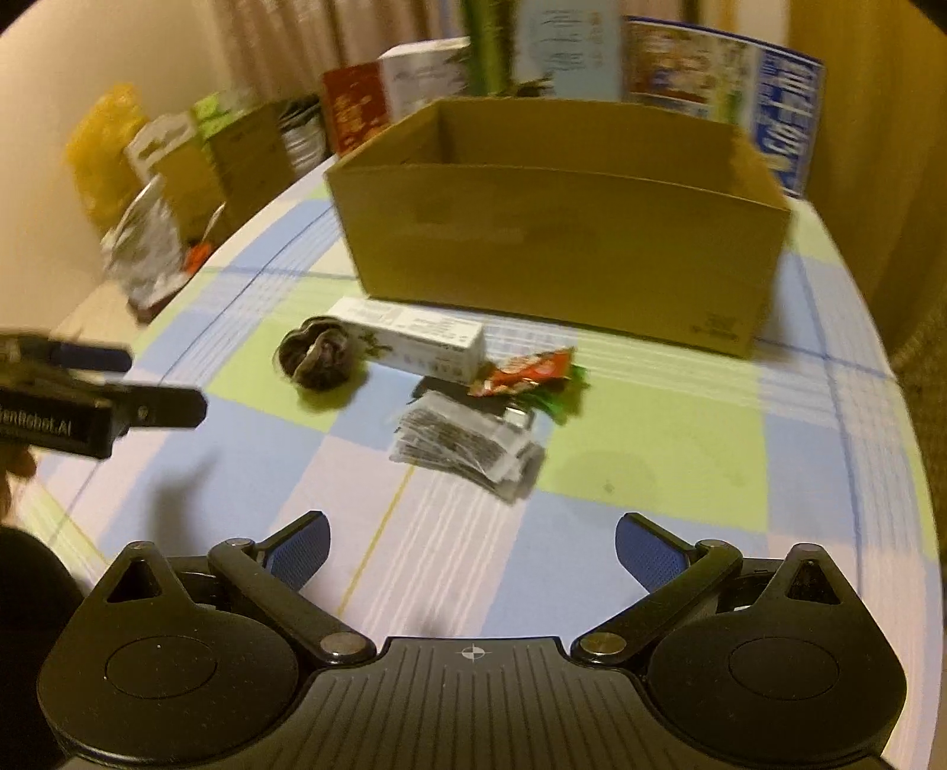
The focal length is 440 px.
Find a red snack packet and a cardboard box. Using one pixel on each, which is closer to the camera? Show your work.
Red snack packet: pixel (521, 372), depth ~ 28.2 cm
Cardboard box: pixel (626, 217), depth ~ 24.9 cm
Comparison: 24.9 < 28.2
Answer: cardboard box
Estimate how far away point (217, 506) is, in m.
0.267
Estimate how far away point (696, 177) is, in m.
0.378
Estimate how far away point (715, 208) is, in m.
0.220
